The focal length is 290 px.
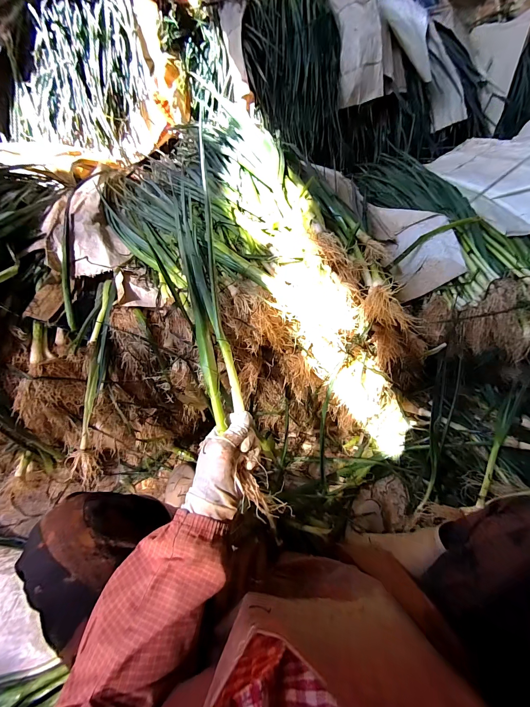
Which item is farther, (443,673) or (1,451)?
(1,451)

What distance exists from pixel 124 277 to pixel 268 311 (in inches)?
12.09

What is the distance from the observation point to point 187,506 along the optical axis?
1.061 ft

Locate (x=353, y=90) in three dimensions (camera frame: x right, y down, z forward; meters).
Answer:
(0.333, -0.988, 1.087)

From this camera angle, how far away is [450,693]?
7.71 inches

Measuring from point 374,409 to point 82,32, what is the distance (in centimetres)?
147.5

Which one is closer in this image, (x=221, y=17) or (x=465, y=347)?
(x=465, y=347)

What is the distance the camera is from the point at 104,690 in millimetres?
236

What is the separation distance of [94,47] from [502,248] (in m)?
1.363

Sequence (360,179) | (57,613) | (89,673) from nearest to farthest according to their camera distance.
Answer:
(89,673)
(57,613)
(360,179)

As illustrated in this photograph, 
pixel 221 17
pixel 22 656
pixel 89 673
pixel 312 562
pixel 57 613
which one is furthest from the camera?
pixel 221 17

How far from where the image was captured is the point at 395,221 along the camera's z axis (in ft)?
2.678

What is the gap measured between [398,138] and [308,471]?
4.508 feet

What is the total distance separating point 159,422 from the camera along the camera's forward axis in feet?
2.114

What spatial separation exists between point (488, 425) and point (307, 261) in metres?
0.592

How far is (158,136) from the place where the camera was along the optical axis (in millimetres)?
1033

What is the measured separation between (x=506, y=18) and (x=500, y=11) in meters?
0.087

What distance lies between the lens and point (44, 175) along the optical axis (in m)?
0.859

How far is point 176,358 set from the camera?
564 mm

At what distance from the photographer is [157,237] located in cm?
60.9

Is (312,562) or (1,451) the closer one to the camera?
(312,562)

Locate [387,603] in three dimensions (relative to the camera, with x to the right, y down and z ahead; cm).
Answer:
(13.4, 27.2, 31.5)

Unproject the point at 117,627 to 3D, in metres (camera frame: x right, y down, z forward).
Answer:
(-0.134, 0.249, 0.263)
